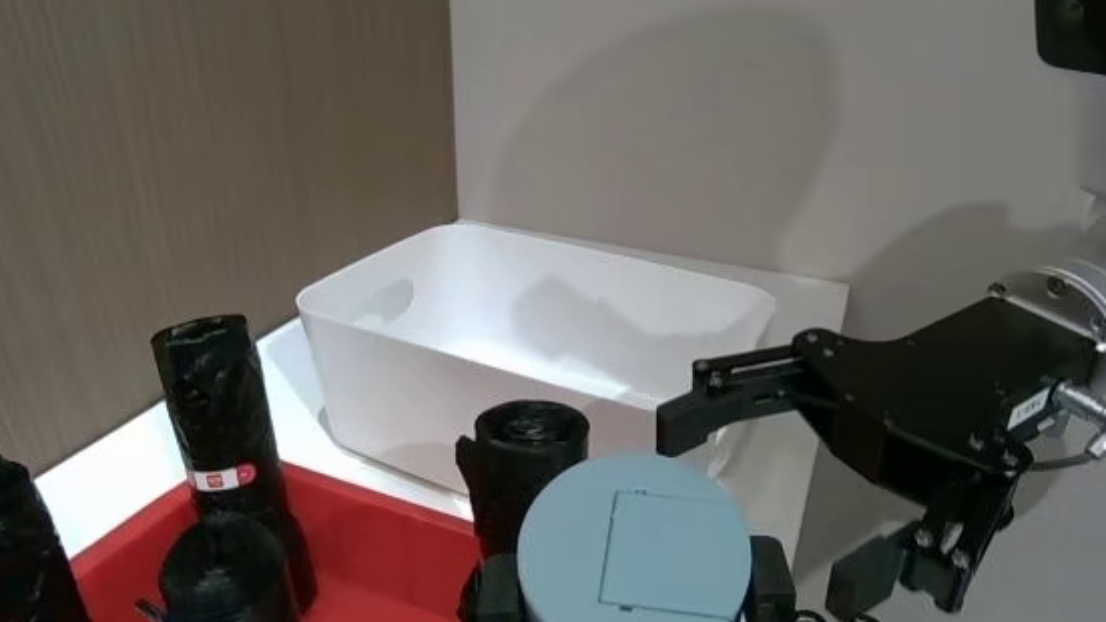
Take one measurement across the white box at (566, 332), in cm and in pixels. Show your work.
True size ≈ 32.5 cm
Edges: (324, 386), (759, 291)
Size in the image = sqrt((759 - 324)^2 + (386 - 291)^2) = 445 px
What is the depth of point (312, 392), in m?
0.644
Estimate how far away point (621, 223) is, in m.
0.945
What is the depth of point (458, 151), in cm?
97.9
